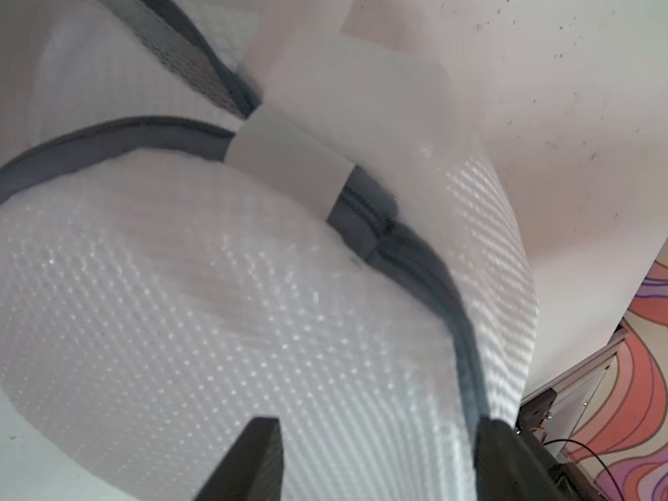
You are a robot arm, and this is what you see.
camera proximity point (545,55) vs point (649,421) = Point (545,55)
point (3,410) camera distance = 20 centimeters
point (550,209) depth value = 36 centimeters
est. distance point (603,17) to point (3,410) = 36 centimeters
farther object (point (417,1) | point (535,153)) = Point (535,153)
range to point (603,17) = 26 centimeters
